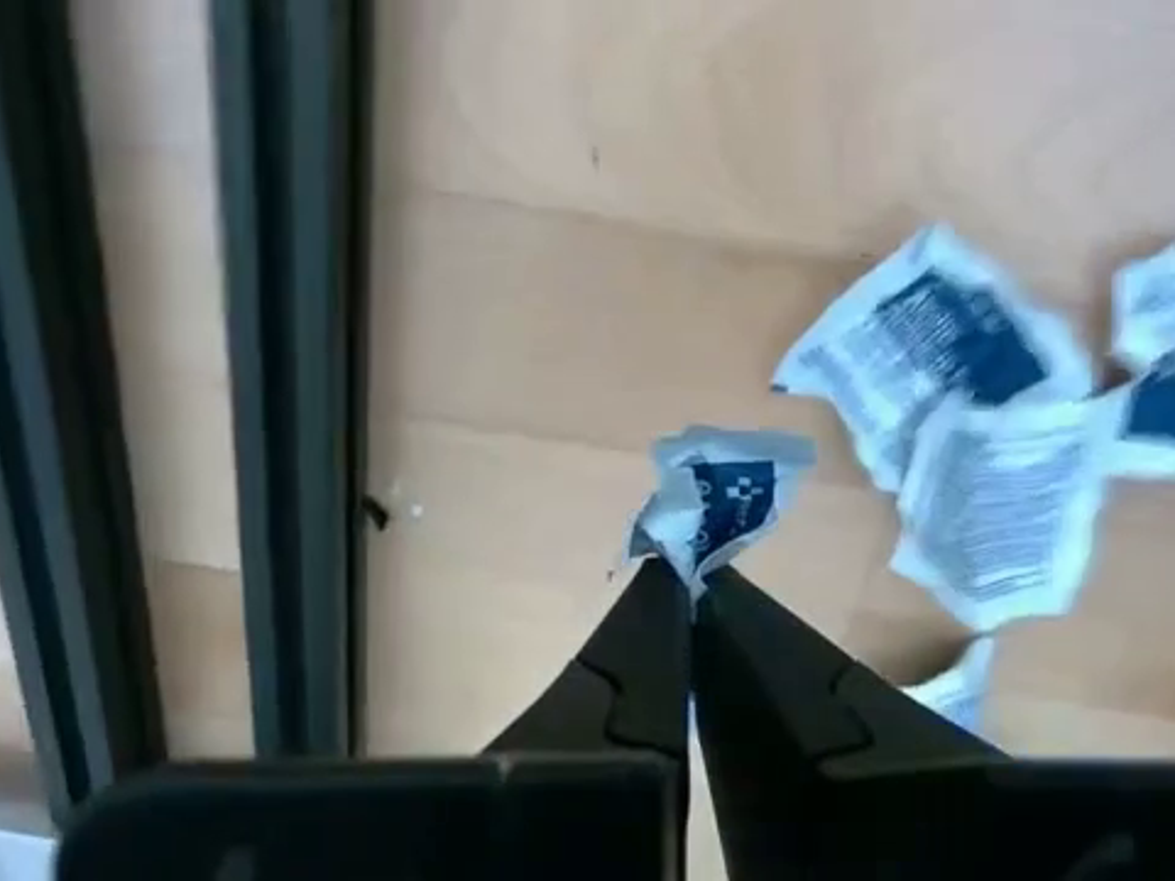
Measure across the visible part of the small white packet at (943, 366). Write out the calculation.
Physical size ≈ 4.2 cm
Edge pixels: (857, 456), (1018, 288)
Size in pixels = √((1018 − 857)² + (456 − 288)²) = 233 px
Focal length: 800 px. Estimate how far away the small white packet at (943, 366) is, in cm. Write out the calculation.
Distance = focal length × physical size ÷ size in pixels = 800 × 4.2 ÷ 233 = 14.4 cm
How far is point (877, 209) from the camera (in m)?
0.143
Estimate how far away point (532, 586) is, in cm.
18.3
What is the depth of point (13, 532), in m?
0.162
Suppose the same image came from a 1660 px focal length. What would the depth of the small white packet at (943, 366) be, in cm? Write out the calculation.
Distance = focal length × physical size ÷ size in pixels = 1660 × 4.2 ÷ 233 = 29.9 cm
